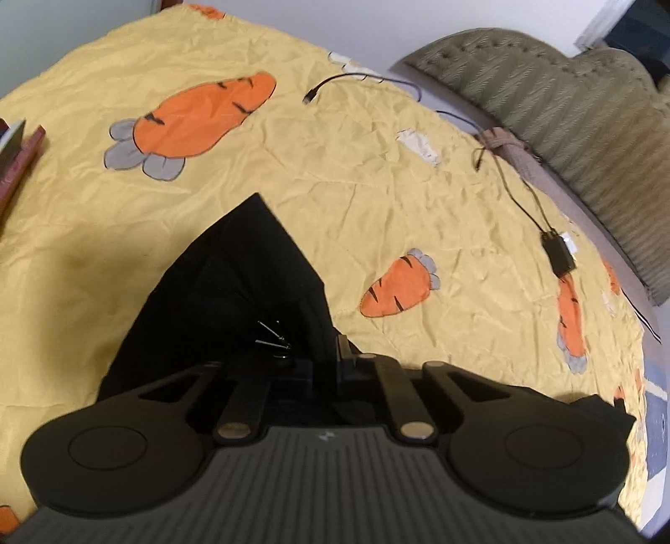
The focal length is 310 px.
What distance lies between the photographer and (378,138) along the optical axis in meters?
0.375

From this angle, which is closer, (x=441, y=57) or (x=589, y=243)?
(x=589, y=243)

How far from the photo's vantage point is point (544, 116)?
70.6 centimetres

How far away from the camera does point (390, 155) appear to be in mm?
367

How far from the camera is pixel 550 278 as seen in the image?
0.411 meters

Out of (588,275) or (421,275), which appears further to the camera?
(588,275)

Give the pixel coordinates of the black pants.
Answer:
[234, 284]

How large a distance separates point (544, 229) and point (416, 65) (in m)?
0.576

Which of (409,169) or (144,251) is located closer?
(144,251)

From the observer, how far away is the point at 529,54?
576 mm

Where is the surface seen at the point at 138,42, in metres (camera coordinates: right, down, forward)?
(-0.269, -0.322, 0.297)

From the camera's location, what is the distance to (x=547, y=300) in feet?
1.232

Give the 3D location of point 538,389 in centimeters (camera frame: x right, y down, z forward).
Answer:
(25.2, 14.7, 28.6)

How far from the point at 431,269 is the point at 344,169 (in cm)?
13.7

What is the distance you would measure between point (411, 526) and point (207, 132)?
316mm

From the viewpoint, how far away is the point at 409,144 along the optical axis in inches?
15.79

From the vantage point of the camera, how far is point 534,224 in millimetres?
471

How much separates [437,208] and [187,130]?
11.38 inches
